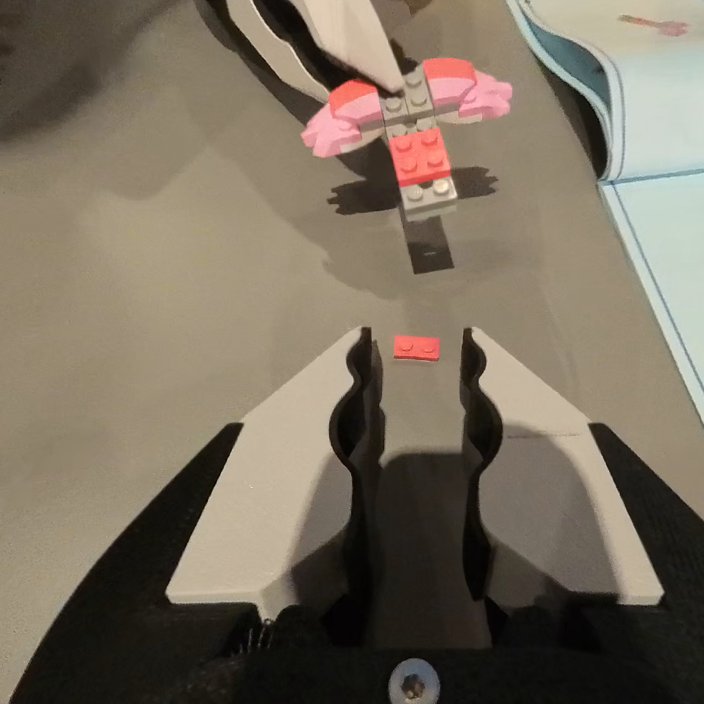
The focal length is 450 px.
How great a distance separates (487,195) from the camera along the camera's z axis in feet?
0.626

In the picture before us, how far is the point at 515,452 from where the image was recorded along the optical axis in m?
0.082

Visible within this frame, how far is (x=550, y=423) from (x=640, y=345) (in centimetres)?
9.8

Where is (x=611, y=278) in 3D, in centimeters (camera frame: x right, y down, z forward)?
(10.5, -3.0, 17.0)

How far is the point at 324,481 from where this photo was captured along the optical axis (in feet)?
0.268

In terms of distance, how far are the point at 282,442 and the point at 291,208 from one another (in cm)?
12.9

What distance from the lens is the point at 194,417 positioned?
0.532 feet

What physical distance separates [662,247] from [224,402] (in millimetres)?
181

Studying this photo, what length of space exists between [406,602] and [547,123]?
21.0cm

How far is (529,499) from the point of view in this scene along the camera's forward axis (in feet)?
0.238

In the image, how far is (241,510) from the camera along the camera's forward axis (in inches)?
3.06

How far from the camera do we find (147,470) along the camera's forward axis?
0.156 metres

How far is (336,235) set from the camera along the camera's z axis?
0.617ft

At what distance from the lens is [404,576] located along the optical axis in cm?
13.5

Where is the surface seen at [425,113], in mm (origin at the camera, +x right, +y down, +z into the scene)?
(24, -75, 145)

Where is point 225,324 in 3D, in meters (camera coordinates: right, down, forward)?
(-0.044, -0.010, 0.176)
